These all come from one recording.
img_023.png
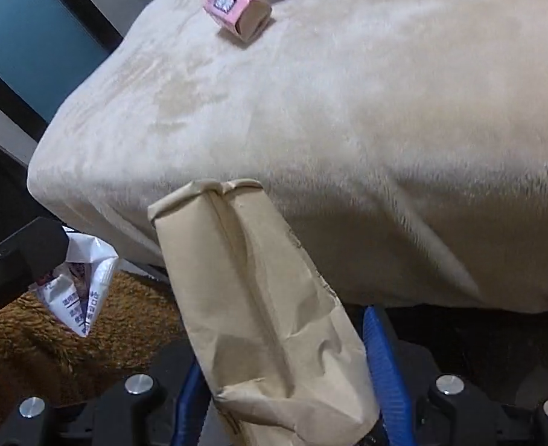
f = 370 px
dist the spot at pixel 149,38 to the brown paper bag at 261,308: 41 cm
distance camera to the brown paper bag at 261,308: 9 cm
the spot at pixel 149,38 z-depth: 39 cm
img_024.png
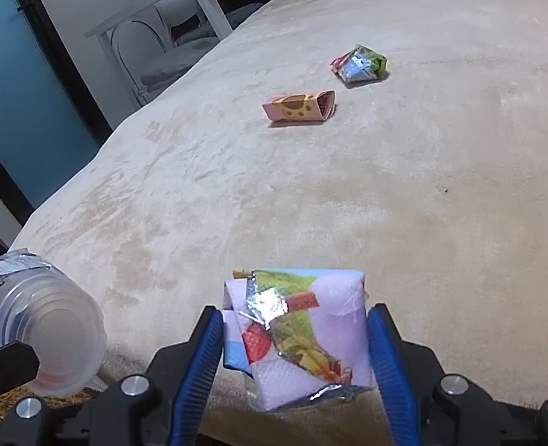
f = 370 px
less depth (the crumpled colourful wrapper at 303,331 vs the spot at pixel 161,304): the crumpled colourful wrapper at 303,331
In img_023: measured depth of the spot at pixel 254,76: 22 cm
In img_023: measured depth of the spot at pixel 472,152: 14 cm
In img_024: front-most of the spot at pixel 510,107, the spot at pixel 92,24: the spot at pixel 510,107
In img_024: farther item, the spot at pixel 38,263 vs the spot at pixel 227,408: the spot at pixel 227,408
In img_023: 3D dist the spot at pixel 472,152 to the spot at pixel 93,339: 33 cm
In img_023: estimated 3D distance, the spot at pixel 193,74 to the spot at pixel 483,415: 28 cm
